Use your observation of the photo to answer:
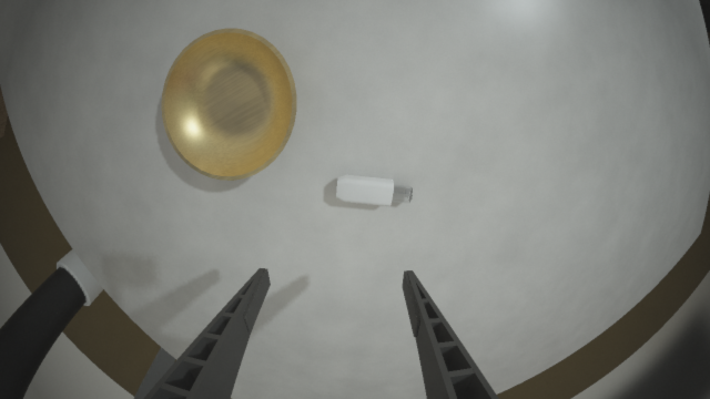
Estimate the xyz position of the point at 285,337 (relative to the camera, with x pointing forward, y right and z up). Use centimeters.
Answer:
(28.0, -8.1, -16.0)

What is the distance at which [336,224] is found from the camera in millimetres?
219

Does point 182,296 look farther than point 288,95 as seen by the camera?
Yes

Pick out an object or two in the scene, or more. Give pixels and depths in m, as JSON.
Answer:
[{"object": "bowl", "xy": [229, 104], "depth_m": 0.175}, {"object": "plug", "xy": [372, 191], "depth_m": 0.192}]

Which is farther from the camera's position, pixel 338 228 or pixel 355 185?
pixel 338 228

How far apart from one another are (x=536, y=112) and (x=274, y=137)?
0.669 ft

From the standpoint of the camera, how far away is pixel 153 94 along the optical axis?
17.1cm

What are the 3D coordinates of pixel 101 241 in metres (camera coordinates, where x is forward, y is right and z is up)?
(0.233, -0.318, -0.052)

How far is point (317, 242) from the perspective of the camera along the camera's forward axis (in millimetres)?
226

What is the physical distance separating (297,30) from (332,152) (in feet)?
0.30

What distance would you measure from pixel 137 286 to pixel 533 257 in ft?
1.55

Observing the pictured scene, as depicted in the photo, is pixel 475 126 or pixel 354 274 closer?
pixel 475 126

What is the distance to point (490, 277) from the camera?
24.5cm

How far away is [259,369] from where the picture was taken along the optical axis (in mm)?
316

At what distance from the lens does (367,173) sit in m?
0.20

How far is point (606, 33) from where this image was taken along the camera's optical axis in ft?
0.46

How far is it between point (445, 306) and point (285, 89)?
0.25 meters

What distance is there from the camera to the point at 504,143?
19.0 centimetres
